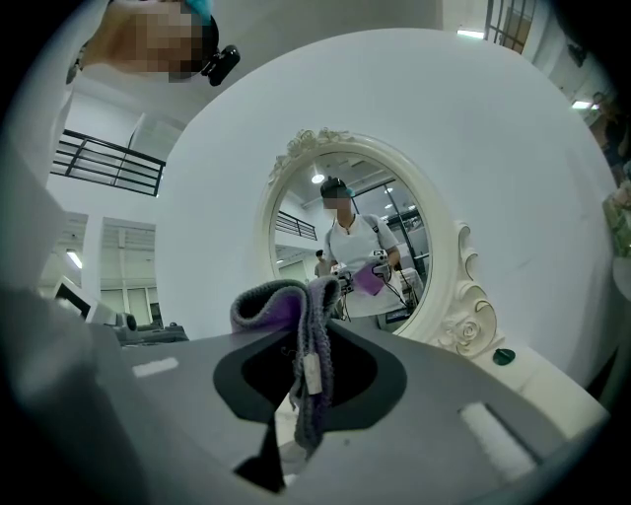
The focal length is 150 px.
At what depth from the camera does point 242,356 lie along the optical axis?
5.6 centimetres

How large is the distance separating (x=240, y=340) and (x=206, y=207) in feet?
2.70

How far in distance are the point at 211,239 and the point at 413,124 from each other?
0.88m

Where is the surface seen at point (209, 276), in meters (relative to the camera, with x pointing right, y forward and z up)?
(-0.496, 0.610, -0.133)

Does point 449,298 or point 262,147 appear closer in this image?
point 449,298

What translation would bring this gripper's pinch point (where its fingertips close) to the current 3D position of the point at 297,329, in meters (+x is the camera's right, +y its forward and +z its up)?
(-0.005, -0.019, 0.001)

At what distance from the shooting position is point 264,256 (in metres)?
0.48

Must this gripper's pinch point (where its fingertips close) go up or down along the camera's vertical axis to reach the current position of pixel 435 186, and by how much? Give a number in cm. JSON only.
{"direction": "up", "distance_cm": 19.4}

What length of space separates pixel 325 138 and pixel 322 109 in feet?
0.56

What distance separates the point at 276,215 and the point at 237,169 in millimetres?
330

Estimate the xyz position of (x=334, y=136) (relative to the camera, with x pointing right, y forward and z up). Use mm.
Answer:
(56, 372, 324)

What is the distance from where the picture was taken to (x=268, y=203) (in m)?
0.47

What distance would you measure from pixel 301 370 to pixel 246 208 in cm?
55.6

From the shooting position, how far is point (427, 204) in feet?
0.94

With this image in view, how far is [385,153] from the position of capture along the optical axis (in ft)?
1.05

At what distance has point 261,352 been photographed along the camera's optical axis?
6.3cm

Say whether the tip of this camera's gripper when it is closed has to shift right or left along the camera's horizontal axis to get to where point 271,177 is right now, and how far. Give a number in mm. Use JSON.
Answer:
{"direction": "left", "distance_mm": 140}

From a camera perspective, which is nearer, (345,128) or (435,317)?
(435,317)

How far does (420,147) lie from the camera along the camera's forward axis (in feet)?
0.96

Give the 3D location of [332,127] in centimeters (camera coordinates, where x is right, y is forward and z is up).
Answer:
(5.4, 38.9, 37.5)

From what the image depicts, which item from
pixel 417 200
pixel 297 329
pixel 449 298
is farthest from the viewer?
pixel 417 200

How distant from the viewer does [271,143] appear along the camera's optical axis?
1.638ft

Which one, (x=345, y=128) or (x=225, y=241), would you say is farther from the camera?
(x=225, y=241)

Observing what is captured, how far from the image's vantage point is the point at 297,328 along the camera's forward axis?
0.289 ft

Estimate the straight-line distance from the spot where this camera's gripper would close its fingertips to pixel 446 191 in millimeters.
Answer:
392

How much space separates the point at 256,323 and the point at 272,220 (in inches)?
17.73

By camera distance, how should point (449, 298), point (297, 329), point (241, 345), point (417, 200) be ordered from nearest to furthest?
point (241, 345)
point (297, 329)
point (449, 298)
point (417, 200)
